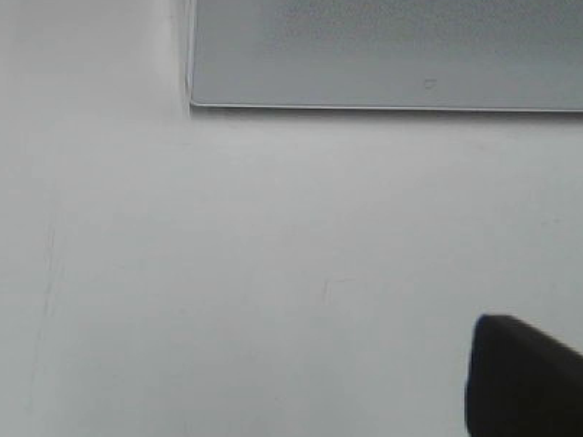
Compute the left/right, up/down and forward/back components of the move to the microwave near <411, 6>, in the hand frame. right by 14.9 centimeters; up by 2.7 centimeters; forward by 37.9 centimeters
